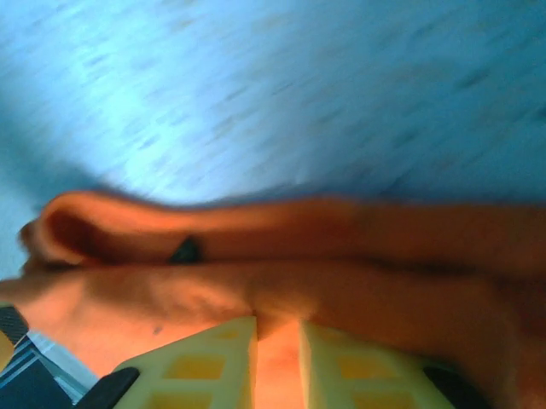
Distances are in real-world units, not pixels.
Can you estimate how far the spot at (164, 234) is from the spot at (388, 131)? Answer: Around 8.5 centimetres, point to point.
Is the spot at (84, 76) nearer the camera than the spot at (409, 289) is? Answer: nope
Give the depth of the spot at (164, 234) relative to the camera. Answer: Depth: 11.8 centimetres.
